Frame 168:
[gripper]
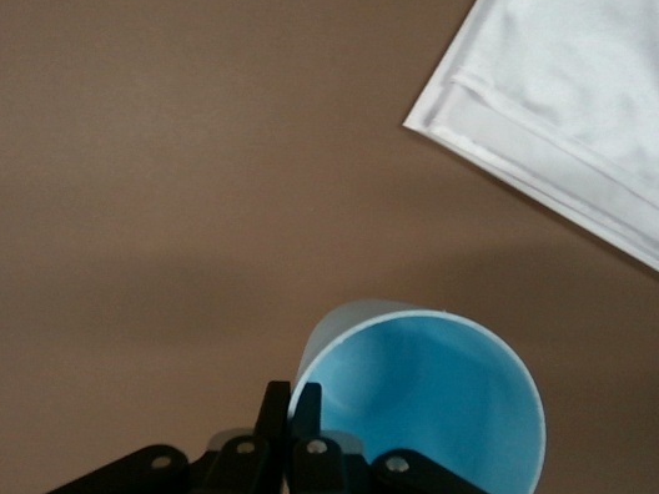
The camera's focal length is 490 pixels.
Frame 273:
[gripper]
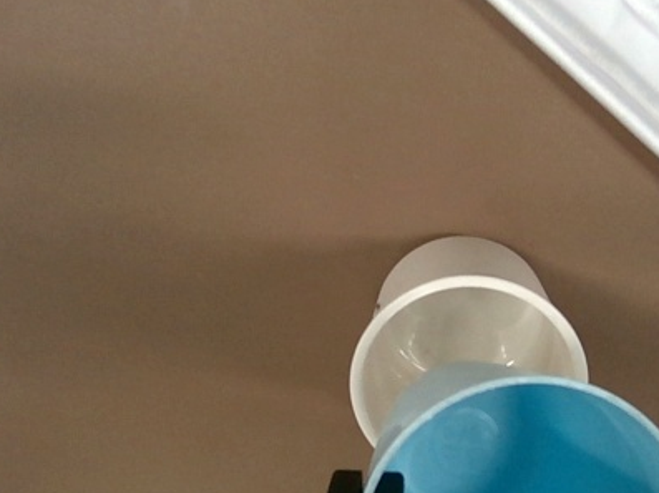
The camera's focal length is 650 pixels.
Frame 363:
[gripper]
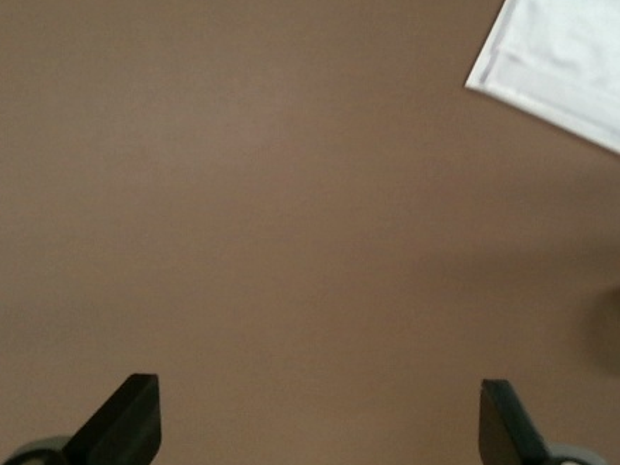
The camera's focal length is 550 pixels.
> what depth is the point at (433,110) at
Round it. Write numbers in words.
Fifty-three centimetres.
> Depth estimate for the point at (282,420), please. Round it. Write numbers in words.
Sixty-one centimetres.
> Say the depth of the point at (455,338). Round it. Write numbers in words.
Fifty-seven centimetres.
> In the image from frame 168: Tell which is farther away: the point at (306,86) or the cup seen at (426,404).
The point at (306,86).
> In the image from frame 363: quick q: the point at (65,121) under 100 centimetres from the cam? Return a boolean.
True
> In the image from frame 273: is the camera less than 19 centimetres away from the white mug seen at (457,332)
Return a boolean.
False
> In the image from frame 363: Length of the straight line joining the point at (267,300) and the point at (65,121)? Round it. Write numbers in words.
Twenty-eight centimetres.
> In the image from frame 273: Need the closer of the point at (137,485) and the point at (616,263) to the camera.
The point at (616,263).
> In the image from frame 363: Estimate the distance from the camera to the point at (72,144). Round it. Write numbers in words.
Fifty-nine centimetres.
